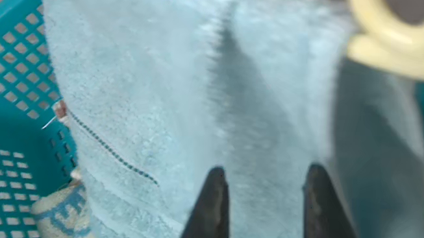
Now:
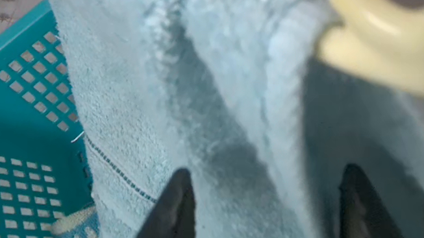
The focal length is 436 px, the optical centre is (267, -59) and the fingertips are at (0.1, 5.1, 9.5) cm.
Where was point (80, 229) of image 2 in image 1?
[61, 207]
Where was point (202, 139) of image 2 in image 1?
[227, 115]
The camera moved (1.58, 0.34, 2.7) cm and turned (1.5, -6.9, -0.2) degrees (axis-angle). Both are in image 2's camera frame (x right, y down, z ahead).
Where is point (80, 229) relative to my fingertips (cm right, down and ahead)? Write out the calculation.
In image 1: (61, 207)
Lens distortion: small
Without the rotation = (61, 207) rotated by (-1.5, 6.9, 0.2) degrees = (118, 209)
Disparity in x = 118 − 80 = 38 px
Pixels from centre = 118 − 267 = -149 px
Depth = (focal length × move right − pixels from centre × move ahead) ÷ disparity = (436 × 1.58 − (-149) × 2.7) ÷ 38 = (688.88 − (-402.3)) ÷ 38 = 1091.18 ÷ 38 = 28.7 cm
Right of the camera ≈ -12.3 cm
Down from the camera ≈ 17.7 cm
Offset = (right, down, depth) − fingertips = (-12.3, 17.7, 28.7) − (0.1, 5.1, 9.5) = (-12.4, 12.6, 19.2) cm
Between the fingers? no
